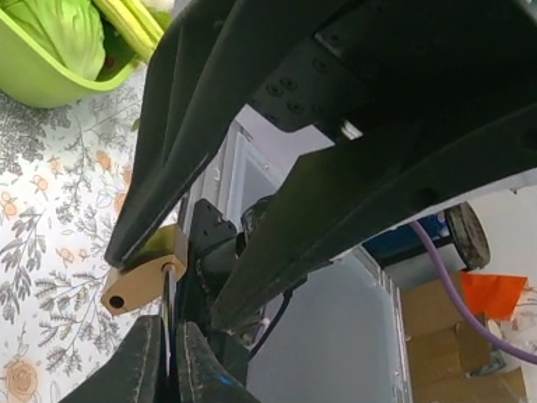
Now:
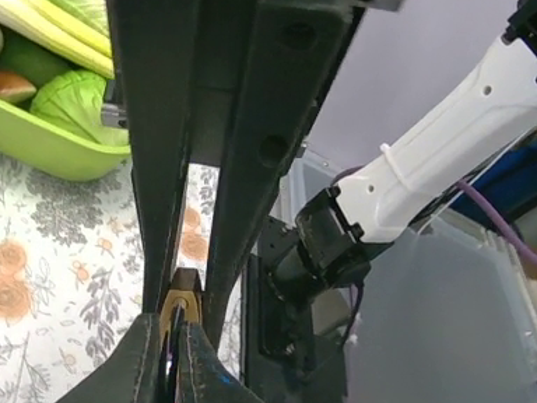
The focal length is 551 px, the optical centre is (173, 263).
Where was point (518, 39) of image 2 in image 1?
moved
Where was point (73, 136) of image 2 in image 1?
[43, 51]
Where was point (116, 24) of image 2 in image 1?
moved
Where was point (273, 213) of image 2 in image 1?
[211, 199]
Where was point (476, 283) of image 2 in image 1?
[365, 317]
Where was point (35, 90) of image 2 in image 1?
out of view
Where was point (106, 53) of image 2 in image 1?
out of view
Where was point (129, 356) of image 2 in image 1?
on the gripper
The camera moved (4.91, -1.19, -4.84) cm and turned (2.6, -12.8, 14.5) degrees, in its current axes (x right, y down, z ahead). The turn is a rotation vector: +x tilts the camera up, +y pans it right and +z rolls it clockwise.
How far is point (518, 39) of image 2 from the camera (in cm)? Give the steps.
Same point in image 1: it moved, so can't triangulate
Depth by eye ≈ 38.1 cm
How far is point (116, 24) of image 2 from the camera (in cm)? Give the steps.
Same point in image 1: it moved, so can't triangulate
Depth by eye ≈ 13.3 cm
